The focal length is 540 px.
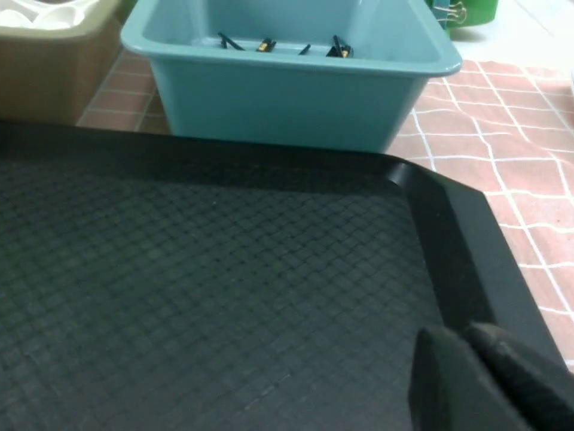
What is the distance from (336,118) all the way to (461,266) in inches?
5.70

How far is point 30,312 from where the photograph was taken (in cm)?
29.0

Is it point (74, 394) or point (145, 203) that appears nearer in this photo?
point (74, 394)

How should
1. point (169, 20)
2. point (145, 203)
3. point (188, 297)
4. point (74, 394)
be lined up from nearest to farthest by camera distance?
point (74, 394) < point (188, 297) < point (145, 203) < point (169, 20)

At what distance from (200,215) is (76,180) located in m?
0.097

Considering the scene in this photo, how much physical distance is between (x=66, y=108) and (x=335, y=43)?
319mm

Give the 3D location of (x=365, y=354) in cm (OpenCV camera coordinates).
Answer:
(4.2, 7.5, 29.5)

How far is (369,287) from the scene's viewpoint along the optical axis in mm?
336

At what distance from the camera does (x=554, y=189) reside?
43.0 centimetres

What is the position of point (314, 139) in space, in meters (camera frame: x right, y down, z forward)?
(0.021, -0.059, 0.427)

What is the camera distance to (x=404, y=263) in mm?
356

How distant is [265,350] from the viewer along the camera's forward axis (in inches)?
11.43

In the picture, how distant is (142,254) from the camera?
0.335m

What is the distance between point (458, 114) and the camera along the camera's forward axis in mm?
514

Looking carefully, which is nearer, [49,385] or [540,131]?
[49,385]

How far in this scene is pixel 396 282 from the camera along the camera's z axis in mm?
341

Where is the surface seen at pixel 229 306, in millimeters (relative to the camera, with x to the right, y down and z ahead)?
(-33, 52, 311)

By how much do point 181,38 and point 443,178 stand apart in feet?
0.980

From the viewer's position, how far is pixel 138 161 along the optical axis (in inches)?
16.29

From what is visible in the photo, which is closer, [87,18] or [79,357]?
[79,357]

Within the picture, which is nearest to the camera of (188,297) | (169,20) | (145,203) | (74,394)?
(74,394)

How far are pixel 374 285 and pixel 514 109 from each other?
29.7 centimetres

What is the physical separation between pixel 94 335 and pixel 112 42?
31.8 cm
